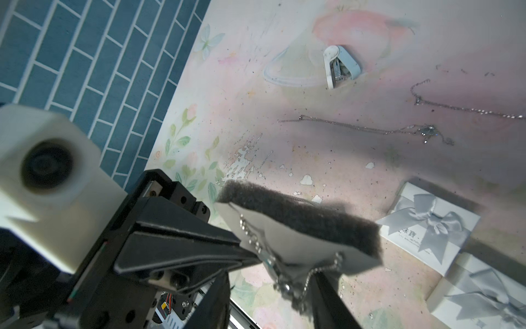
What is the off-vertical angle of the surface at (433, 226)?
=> about 81°
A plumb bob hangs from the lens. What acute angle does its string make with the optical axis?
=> about 31°
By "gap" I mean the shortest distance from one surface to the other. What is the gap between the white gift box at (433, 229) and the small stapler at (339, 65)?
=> about 0.18 metres
